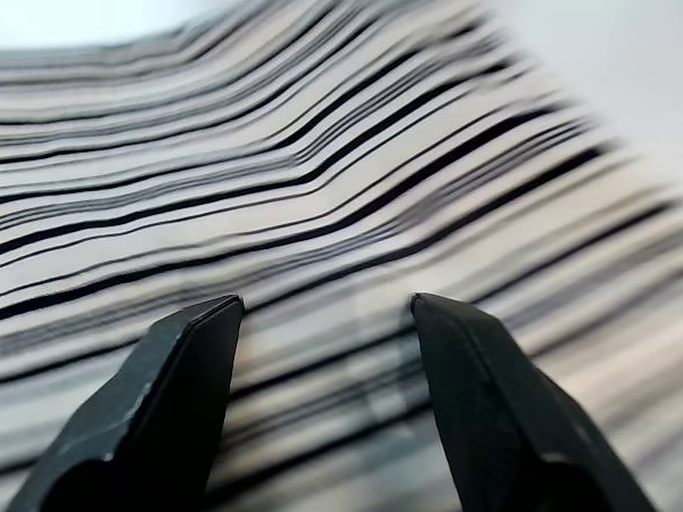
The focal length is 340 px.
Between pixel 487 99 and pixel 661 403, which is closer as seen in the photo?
pixel 661 403

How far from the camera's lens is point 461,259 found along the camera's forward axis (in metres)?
0.11

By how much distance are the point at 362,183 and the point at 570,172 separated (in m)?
0.07

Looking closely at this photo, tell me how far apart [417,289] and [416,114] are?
0.07 metres

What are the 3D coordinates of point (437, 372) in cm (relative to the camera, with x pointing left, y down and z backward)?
(-2.1, 2.6, -7.5)

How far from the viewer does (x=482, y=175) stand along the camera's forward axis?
120mm

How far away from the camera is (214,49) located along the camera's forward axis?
167 millimetres

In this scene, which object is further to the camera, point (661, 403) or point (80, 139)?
point (80, 139)

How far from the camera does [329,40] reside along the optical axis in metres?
0.16

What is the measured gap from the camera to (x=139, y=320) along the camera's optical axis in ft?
0.32

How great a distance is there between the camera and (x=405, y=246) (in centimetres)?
11.2

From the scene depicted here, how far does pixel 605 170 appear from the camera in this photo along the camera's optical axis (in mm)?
118

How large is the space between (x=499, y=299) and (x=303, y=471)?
0.07m

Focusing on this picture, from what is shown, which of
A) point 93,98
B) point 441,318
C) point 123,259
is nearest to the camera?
point 441,318

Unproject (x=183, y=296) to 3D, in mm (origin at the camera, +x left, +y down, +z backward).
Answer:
(48, 12, -103)

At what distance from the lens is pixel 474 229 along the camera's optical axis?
0.11 metres

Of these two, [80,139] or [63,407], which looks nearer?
[63,407]

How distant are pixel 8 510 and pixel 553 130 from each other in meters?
0.17

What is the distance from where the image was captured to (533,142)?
0.410 feet

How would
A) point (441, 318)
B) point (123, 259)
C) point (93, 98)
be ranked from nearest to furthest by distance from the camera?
1. point (441, 318)
2. point (123, 259)
3. point (93, 98)

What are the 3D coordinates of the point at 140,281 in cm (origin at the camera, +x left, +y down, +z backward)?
(6.1, 0.8, -10.4)

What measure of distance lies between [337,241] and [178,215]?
56 millimetres

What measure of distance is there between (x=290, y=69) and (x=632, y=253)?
0.14 metres
